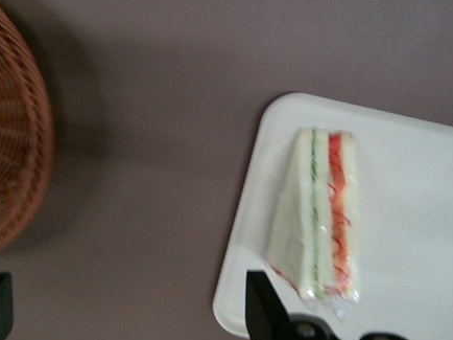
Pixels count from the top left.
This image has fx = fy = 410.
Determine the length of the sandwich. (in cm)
17.0 centimetres
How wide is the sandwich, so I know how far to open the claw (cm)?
7.9 centimetres
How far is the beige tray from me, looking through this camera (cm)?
39.1 centimetres
